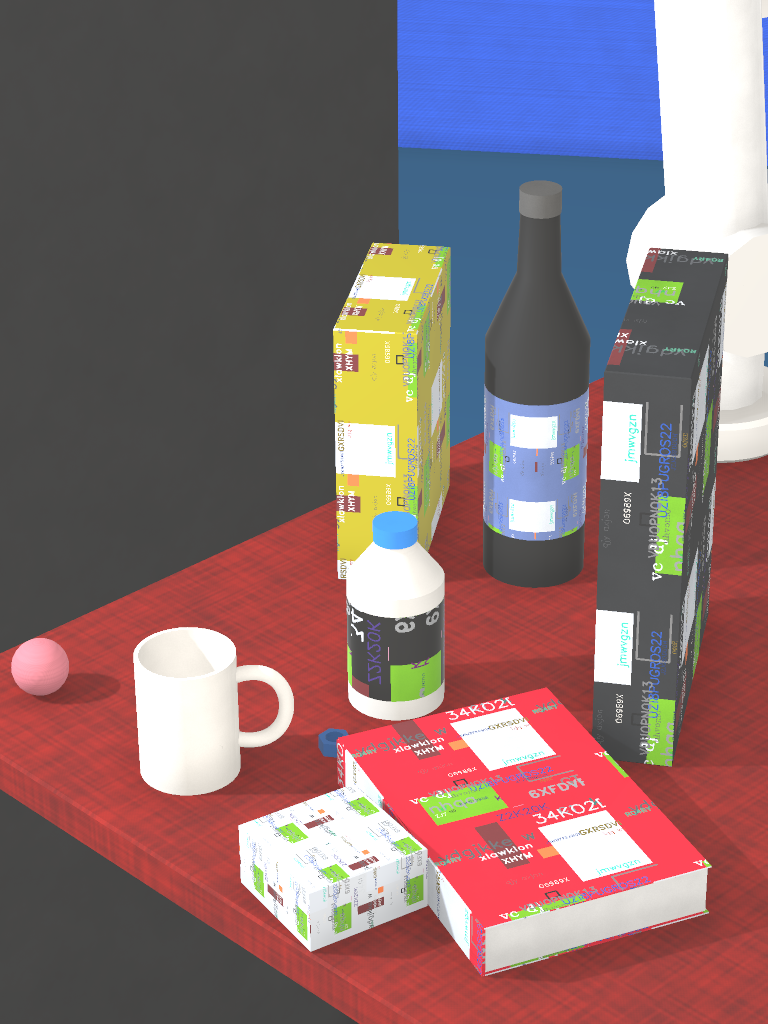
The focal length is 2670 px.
Are the camera and the bottle at pixel (395, 624) separated by more than 100 centimetres?
Yep
From the camera, how far is the nut at pixel (330, 741)? No need to be exact. Don't use digits.
One hundred seventy-nine centimetres
Give me the depth of the box at pixel (392, 394). No need to be exact. Don't use digits.
One hundred ninety-one centimetres
Check the photo: how much farther is the spot at (762, 297) than the spot at (767, 736)? No need to be exact. Don't use digits.
Thirty centimetres
What is the Euclidean distance between the box at pixel (392, 394) and the nut at pixel (330, 741)? No need to be exact. Don't use digits.
Twenty-seven centimetres
I'd like the distance from the camera to the spot at (617, 768). No need to be exact. Don't use digits.
One hundred seventy-one centimetres
Does the spot at (449, 39) lie farther from the camera than the spot at (406, 798)?
Yep
